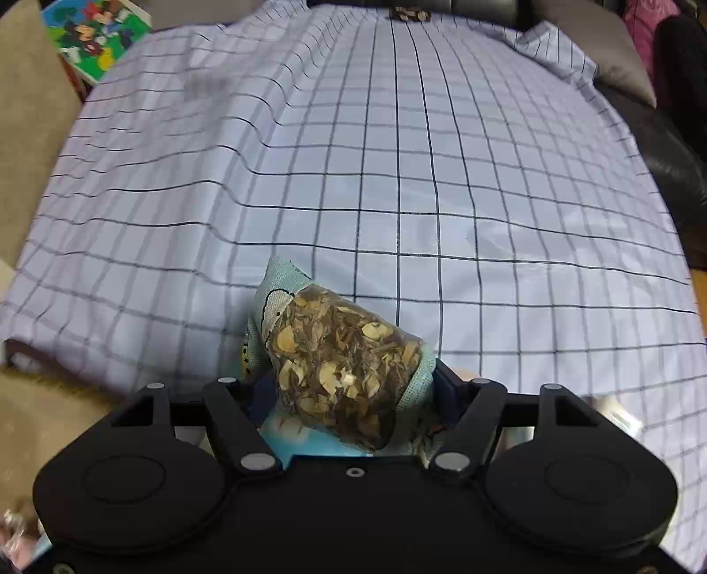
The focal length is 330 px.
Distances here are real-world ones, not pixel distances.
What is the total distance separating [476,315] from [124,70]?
694 mm

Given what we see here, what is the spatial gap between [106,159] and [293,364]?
40.9 centimetres

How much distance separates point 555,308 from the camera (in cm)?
25.0

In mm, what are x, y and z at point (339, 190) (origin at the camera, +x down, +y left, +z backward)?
(-91, 17, -296)

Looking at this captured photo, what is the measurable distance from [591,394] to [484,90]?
0.405 m

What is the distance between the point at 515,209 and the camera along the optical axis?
0.289 meters

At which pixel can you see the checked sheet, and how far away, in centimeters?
(397, 154), 31.5 centimeters

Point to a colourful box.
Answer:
(93, 38)

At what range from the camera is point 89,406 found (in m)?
0.174

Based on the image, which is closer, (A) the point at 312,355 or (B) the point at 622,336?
(A) the point at 312,355

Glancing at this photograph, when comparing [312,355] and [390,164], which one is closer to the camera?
[312,355]

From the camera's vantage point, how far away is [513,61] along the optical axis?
18.50 inches

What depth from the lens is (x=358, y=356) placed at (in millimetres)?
123

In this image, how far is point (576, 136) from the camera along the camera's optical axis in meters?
0.354

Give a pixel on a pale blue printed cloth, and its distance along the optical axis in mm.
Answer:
(276,287), 143 mm

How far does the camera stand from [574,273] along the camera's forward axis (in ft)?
0.853

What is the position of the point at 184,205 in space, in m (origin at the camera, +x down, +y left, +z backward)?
(-0.073, 0.151, -0.254)

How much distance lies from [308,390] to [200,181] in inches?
8.94

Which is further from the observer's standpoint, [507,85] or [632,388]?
[507,85]

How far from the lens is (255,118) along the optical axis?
297 mm
